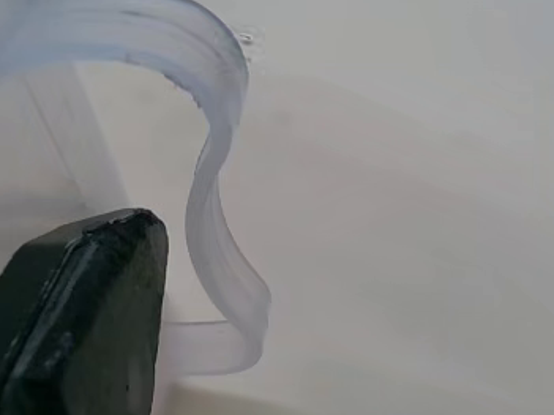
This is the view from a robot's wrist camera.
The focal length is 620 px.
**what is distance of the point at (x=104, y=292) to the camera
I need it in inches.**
2.7 in

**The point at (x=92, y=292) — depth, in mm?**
66 mm

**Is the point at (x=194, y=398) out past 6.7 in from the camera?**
no

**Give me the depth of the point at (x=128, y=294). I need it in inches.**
2.9 in

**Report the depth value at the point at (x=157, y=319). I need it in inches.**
3.6 in

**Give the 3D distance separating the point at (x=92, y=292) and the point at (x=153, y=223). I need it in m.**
0.027 m

